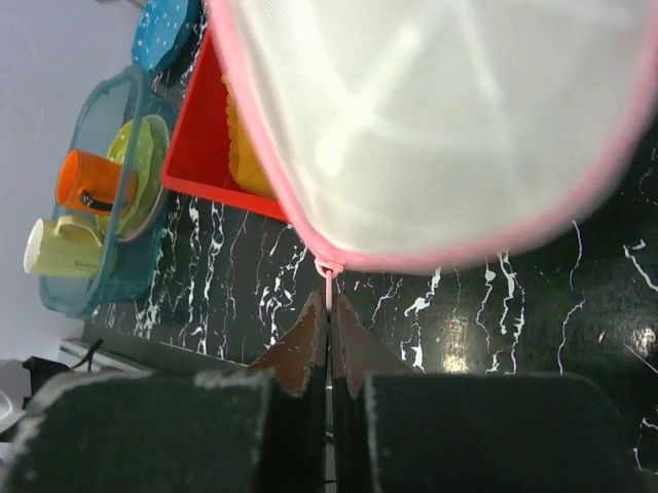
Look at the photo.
Question: What depth does the camera see pixel (444, 135) at? Answer in a sentence.
Answer: The distance from the camera to pixel (444, 135) comes out to 13.5 cm.

Question: Measure how far pixel (53, 77) and pixel (163, 45) are from each other. Answer in a sentence.
Answer: The vector from pixel (53, 77) to pixel (163, 45) has a length of 23.3 cm.

Question: Pixel (561, 250) is how far from pixel (7, 243)? Answer in a sentence.
Answer: Measured in 3D, the distance from pixel (7, 243) to pixel (561, 250) is 83.4 cm.

